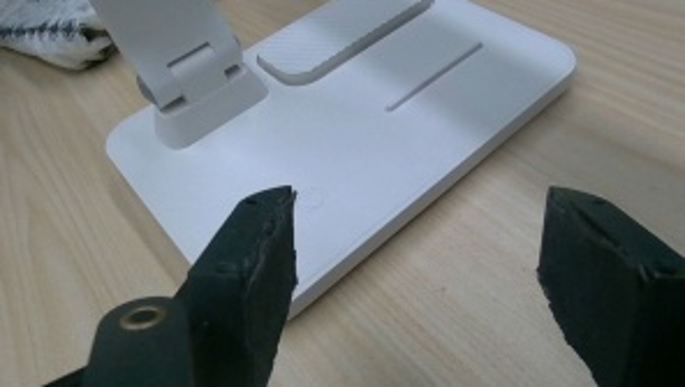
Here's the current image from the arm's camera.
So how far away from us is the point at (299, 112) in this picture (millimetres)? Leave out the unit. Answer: 205
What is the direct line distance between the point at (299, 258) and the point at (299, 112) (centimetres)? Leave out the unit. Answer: 6.9
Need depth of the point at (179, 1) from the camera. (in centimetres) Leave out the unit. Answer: 18.1
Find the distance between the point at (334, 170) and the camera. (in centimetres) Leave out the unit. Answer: 18.1
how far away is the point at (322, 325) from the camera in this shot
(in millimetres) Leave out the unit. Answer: 158
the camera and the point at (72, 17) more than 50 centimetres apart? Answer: no
